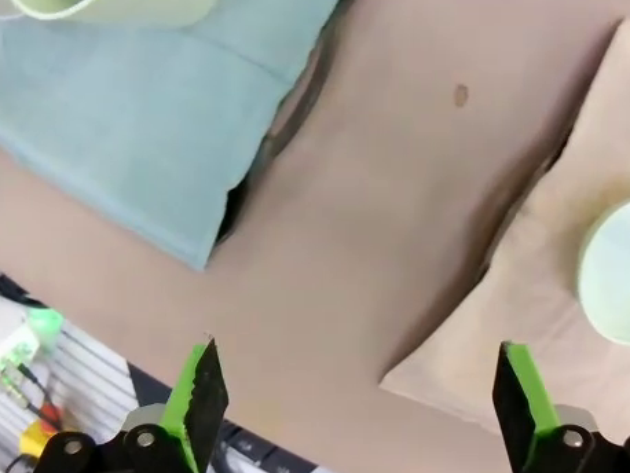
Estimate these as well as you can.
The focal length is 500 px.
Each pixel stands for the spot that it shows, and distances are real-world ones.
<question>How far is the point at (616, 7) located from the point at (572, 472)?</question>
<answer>approx. 35.5 centimeters</answer>
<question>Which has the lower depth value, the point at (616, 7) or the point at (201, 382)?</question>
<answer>the point at (201, 382)</answer>
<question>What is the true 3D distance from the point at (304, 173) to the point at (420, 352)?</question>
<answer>approx. 16.5 centimeters</answer>
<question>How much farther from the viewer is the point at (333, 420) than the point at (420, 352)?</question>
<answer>approx. 5.9 centimeters</answer>
